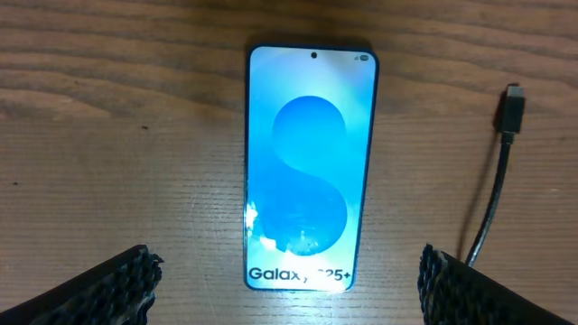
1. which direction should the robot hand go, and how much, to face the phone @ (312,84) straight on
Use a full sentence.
Lining the jaws up with the phone requires a translation of 12 millimeters to the right and 39 millimeters up.
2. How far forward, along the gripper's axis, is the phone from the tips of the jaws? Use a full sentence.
Looking down the gripper's axis, the fingertips are behind the phone by 98 millimeters.
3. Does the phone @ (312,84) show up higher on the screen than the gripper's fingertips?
Yes.
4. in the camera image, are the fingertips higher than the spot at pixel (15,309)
Yes.
